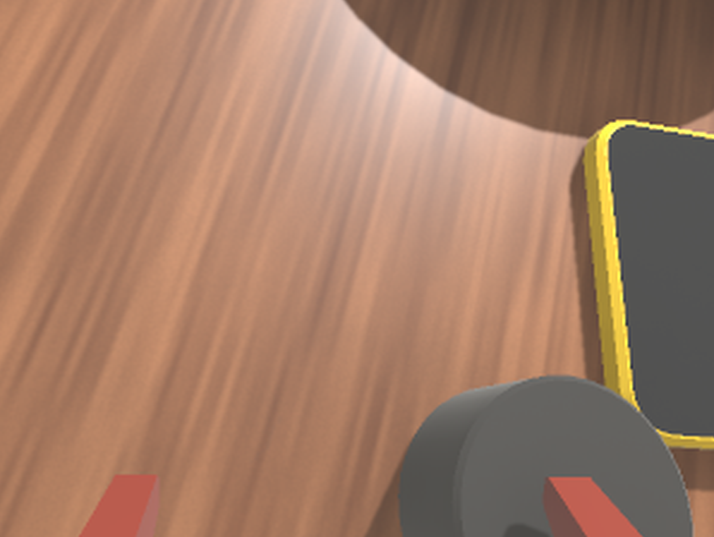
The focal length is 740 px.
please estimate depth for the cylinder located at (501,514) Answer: The camera sees the cylinder located at (501,514) at a depth of 5.1 inches.
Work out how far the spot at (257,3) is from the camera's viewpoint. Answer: The distance between the camera and the spot at (257,3) comes out to 6.6 inches.
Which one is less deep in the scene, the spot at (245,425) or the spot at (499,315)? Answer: The nearer to the camera, of the spot at (245,425) and the spot at (499,315), is the spot at (245,425).
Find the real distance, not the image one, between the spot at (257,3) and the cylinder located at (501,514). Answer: The actual distance between the spot at (257,3) and the cylinder located at (501,514) is close to 4.7 inches.
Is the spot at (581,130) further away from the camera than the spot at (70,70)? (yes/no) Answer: Yes
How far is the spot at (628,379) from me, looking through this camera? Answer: The spot at (628,379) has a depth from the camera of 6.5 inches.
